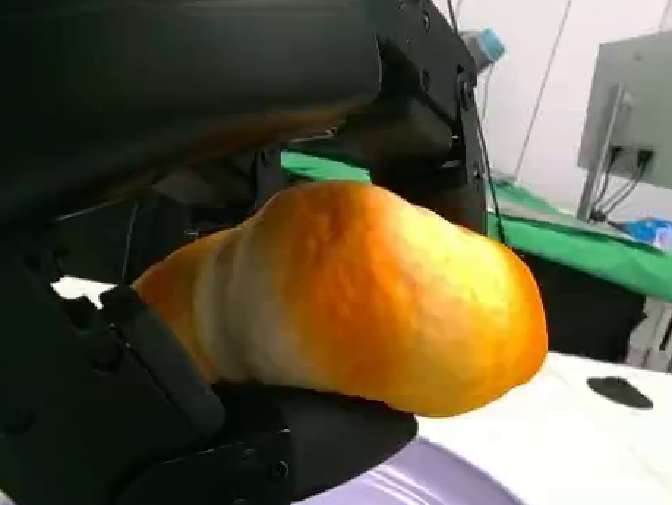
> The spot at (622, 316) closer than the spot at (551, 59)? Answer yes or no.
Yes
> How far away does the spot at (639, 104) sit from the point where this was shot?
About 1.28 m
> Find out if the spot at (655, 474) is farther than 0.2 m from the camera
Answer yes or no.
Yes
> depth from camera for the spot at (658, 53)
About 1.23 m
> I'm wondering how far the spot at (538, 35) is from the spot at (655, 474).
About 1.78 m
